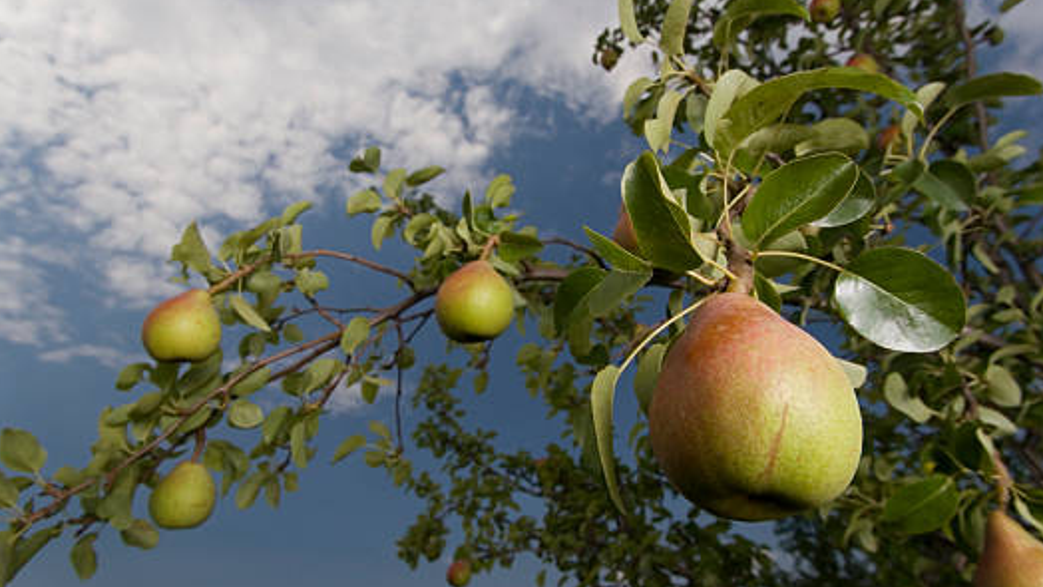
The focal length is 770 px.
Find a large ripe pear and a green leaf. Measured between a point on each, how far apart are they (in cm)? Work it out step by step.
Large ripe pear: at (753, 414), depth ≈ 26.3 cm
Green leaf: at (805, 82), depth ≈ 27.7 cm
Offset across the image ≈ 12.0 cm
Depth offset = 27.7 - 26.3 = 1.4 cm
Straight-line distance = √(offset across the image² + depth offset²) = √(12.0² + 1.4²) = 12.1 cm
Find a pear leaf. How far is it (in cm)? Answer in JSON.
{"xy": [900, 299], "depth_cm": 29.4}
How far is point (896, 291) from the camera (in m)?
0.294
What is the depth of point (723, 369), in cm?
26.8
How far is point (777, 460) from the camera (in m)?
0.260
